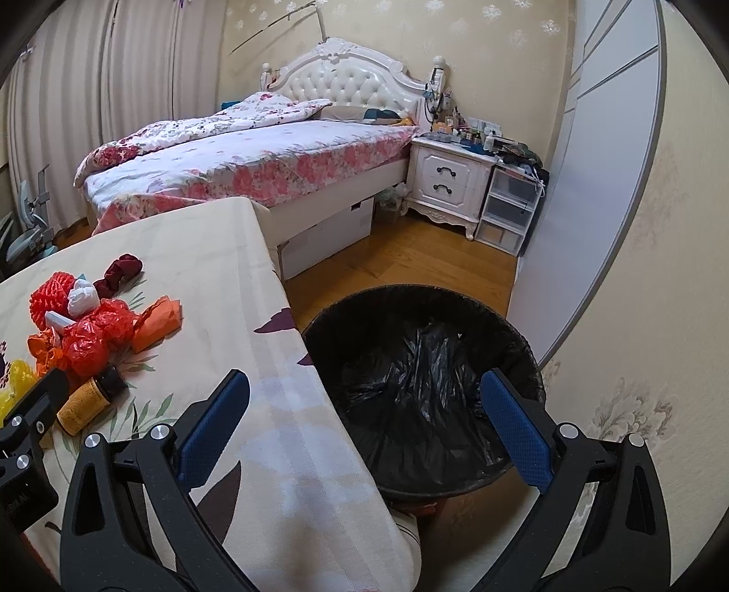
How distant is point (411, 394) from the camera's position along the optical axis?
335 millimetres

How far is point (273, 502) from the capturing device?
0.366ft

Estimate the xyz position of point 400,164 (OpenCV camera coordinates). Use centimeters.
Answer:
(21.5, -79.8, 159.0)

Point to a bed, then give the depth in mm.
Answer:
[255, 155], 764 mm

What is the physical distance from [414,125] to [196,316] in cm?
203.6

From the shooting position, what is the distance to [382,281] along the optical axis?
4.274ft

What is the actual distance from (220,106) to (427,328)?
3.42 metres

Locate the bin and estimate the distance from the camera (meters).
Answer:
(423, 373), 0.356 meters

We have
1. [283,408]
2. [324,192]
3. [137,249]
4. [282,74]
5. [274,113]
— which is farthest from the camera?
[282,74]

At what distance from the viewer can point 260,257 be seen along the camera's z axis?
0.907 feet

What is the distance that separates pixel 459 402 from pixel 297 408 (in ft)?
0.79

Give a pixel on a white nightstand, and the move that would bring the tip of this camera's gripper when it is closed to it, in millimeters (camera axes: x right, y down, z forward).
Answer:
(449, 180), offset (514, -734, 1448)

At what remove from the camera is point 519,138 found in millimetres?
1524

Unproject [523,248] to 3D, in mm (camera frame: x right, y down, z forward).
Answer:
(1016, -291, 1590)

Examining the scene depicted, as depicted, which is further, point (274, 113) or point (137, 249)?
point (274, 113)

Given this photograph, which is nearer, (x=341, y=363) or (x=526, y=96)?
(x=341, y=363)

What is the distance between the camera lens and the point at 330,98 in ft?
6.35

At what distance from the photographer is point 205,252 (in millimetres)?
278

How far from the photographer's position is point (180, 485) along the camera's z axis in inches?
1.68

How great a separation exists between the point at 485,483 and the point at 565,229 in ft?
2.43
